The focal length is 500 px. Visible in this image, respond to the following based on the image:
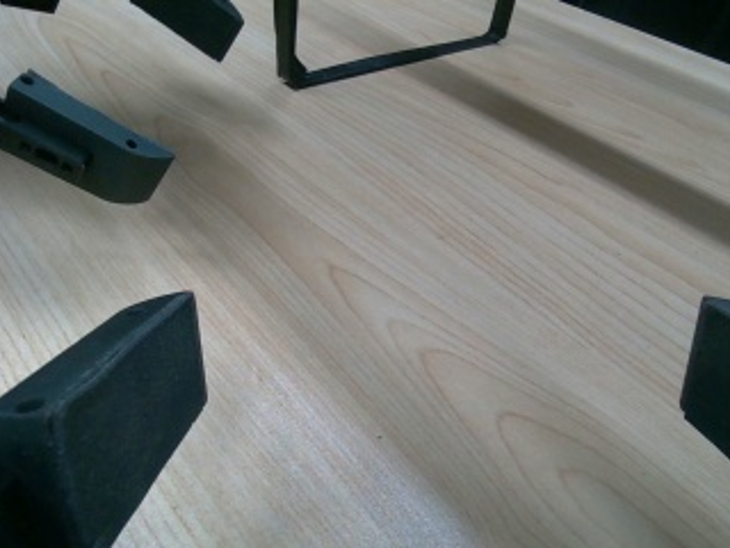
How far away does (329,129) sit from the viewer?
25.2cm

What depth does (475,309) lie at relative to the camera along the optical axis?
0.169 metres

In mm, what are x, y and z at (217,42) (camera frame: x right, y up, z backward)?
(-64, 101, -220)

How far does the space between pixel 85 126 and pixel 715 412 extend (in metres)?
0.158

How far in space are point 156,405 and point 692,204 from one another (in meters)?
0.257

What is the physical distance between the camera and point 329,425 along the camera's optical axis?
0.436ft

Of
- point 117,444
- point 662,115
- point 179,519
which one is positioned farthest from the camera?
point 662,115

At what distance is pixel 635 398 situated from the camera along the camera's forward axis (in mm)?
148

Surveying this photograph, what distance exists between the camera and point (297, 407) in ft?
0.446

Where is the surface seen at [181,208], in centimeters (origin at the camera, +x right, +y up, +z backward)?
(-7.0, 2.5, -19.4)

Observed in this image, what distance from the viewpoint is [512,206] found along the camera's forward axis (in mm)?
217

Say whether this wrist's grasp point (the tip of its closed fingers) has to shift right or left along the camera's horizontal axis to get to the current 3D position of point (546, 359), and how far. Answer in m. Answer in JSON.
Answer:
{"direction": "right", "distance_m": 0.042}

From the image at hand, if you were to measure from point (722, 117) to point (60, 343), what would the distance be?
39.6cm

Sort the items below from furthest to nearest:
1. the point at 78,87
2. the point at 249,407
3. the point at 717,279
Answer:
1. the point at 78,87
2. the point at 717,279
3. the point at 249,407

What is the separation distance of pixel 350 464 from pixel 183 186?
134 millimetres

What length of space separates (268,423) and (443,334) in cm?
6.1

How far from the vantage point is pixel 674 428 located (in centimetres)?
14.1

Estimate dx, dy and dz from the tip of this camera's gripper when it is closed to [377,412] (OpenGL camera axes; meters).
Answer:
(-0.012, -0.032, -0.026)

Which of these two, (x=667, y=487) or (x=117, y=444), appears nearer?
(x=117, y=444)

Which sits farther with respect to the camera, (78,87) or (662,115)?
(662,115)

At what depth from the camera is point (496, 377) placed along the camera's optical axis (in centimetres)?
14.9

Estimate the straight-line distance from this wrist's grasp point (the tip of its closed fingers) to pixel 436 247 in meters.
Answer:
0.082

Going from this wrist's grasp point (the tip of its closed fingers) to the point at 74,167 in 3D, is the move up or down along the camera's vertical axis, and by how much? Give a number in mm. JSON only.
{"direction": "up", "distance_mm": 35}

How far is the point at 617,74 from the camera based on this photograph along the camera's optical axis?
360mm

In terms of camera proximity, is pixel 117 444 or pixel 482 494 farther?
pixel 482 494

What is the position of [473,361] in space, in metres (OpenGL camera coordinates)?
(0.034, -0.027, -0.153)

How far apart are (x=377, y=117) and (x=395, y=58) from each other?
0.083 metres
